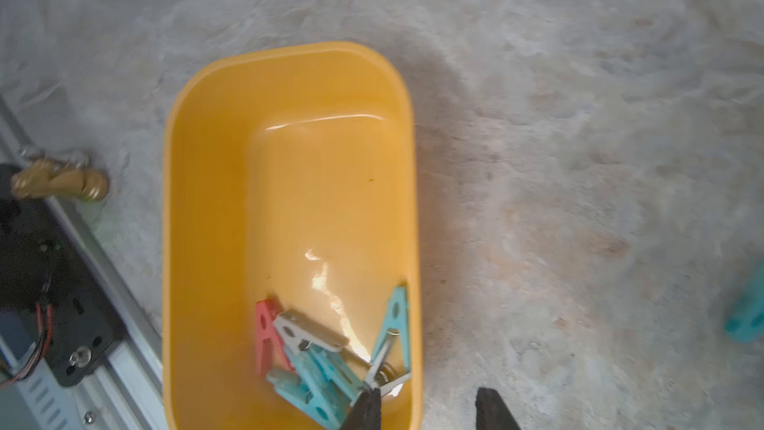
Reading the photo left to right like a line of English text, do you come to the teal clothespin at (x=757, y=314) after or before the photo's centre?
after

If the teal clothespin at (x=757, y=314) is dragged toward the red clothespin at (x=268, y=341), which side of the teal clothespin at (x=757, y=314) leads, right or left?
left

